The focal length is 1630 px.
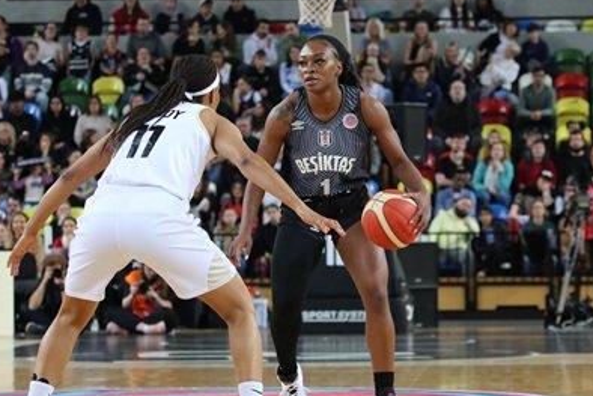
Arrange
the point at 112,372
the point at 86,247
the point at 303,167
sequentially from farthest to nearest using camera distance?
the point at 112,372 > the point at 303,167 > the point at 86,247

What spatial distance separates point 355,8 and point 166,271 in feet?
63.0

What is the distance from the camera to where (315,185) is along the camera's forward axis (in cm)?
829

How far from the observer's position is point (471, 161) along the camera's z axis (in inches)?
835

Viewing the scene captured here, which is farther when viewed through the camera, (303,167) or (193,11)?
(193,11)

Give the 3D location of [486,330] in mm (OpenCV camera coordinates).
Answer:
(2067, 1439, 17635)

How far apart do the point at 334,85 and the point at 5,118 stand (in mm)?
15328

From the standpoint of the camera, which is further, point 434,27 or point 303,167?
point 434,27

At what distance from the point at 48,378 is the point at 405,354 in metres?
6.54

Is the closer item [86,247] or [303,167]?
[86,247]

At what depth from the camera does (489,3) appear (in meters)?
25.4

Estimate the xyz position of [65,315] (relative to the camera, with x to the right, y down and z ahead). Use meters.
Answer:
(-1.01, 0.51, 7.15)

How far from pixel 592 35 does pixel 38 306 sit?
10834 mm

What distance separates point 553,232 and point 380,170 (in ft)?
7.57

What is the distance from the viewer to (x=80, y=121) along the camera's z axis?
22291 mm

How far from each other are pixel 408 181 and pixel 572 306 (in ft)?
34.2

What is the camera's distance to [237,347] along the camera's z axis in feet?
22.9

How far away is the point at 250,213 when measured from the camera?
8.56 meters

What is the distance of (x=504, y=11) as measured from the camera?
2669cm

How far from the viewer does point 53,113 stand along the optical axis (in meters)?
22.9

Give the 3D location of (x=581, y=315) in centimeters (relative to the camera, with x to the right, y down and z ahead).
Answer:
(321, 132, 1825)

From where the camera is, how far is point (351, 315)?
626 inches

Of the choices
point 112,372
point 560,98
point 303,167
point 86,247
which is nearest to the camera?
point 86,247
